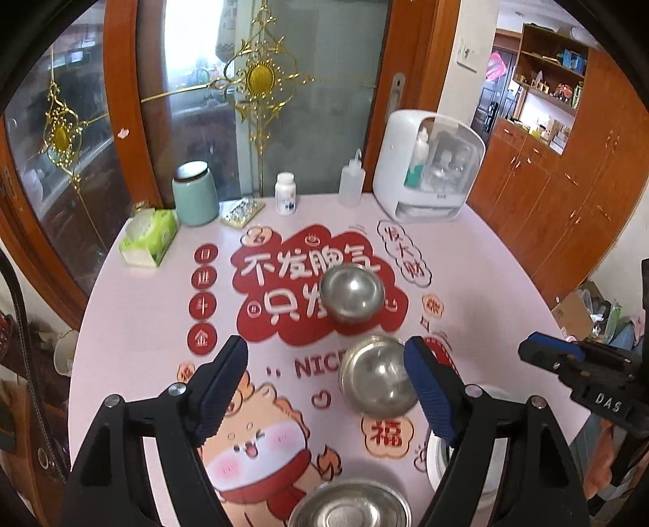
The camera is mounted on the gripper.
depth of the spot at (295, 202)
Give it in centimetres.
65.8
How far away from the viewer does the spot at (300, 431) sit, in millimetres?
304
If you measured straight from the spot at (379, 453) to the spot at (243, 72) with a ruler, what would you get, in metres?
0.781
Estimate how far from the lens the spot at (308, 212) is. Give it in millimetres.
633
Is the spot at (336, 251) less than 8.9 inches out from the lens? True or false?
False
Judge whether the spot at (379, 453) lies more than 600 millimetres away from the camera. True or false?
False
